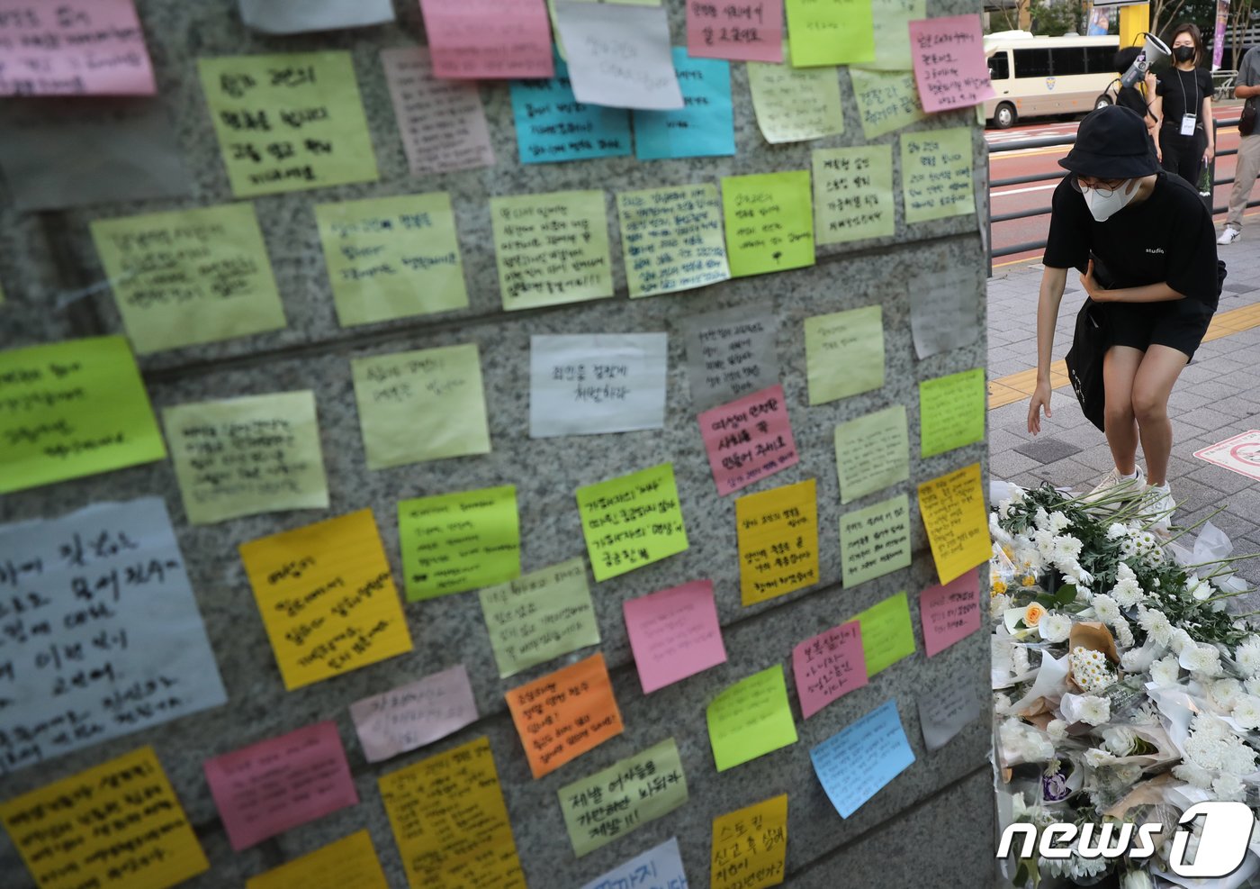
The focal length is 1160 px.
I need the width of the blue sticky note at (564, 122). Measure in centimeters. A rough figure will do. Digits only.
9
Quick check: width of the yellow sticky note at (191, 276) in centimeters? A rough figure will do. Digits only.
11
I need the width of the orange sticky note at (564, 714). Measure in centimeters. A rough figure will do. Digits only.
9
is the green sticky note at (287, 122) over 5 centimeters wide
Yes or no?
yes
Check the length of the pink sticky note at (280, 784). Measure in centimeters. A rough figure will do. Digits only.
9
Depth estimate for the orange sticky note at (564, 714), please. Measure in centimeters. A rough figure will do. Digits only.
91
